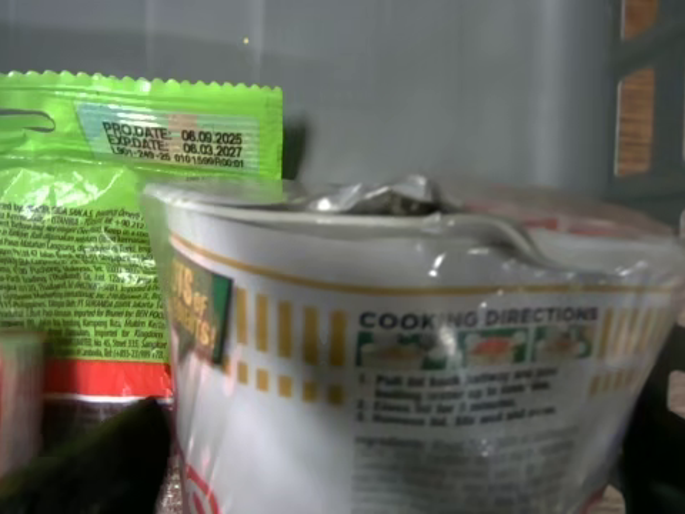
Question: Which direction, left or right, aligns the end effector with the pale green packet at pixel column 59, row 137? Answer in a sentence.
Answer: Aligning the TCP with the pale green packet at pixel column 59, row 137 requires a shift to the left.

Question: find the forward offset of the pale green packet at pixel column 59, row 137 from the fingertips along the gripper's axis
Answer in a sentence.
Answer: Counting only the direction the gripper points, the pale green packet at pixel column 59, row 137 is ahead of the jaw tips by 4 centimeters.

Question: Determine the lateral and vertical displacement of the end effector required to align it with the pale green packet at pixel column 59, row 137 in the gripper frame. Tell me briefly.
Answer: Shift 8 centimeters left and 5 centimeters up.

